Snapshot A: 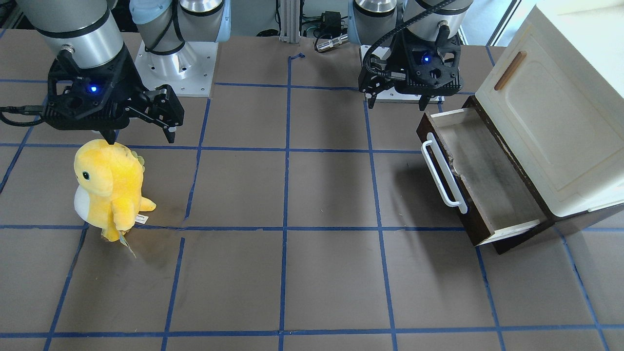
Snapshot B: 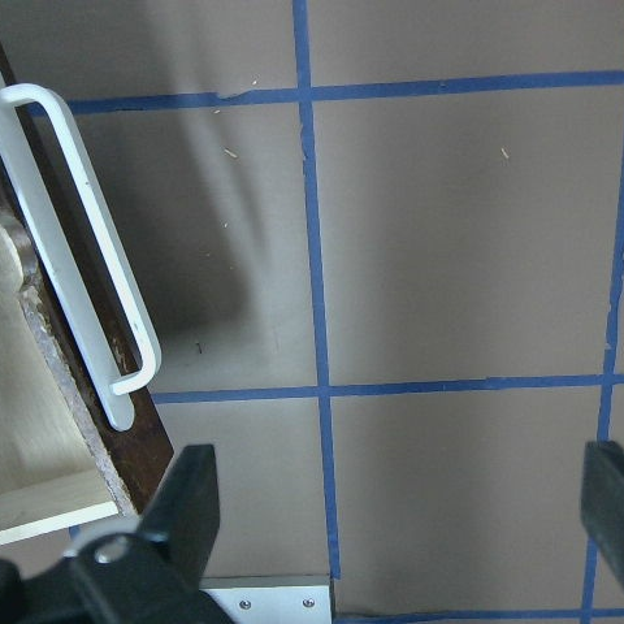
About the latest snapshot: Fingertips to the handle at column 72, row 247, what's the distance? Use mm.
Approx. 237 millimetres
